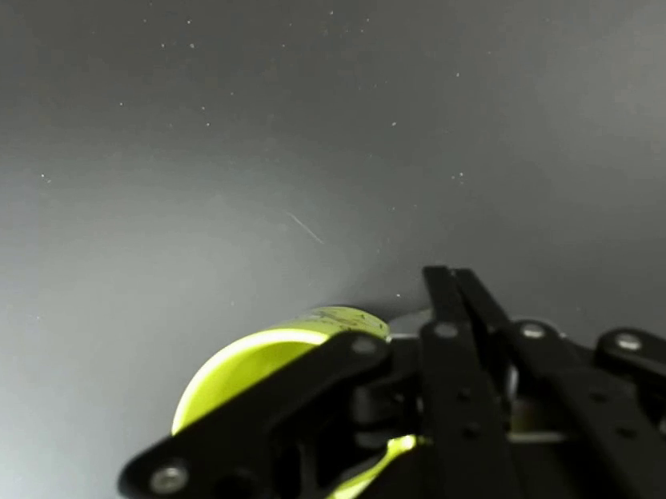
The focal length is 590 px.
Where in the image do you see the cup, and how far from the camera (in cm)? (246, 365), 22.1cm
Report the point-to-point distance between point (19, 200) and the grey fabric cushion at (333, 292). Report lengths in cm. I don't see any grey fabric cushion in this image.
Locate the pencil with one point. I don't see any pencil in this image.
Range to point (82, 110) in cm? roughly 32.1cm
